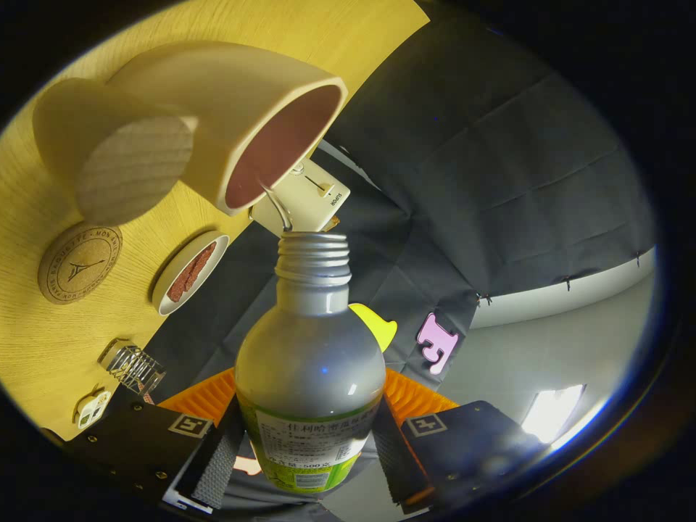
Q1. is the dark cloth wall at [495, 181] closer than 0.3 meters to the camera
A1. no

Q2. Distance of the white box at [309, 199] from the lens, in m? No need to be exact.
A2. 0.43 meters, roughly.

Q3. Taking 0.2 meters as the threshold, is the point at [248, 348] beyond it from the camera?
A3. no

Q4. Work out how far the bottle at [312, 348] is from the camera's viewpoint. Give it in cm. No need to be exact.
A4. Looks like 8 centimeters.

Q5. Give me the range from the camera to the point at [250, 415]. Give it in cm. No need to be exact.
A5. Around 7 centimeters.

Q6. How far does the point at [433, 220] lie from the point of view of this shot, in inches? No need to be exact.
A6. I'd estimate 44 inches.

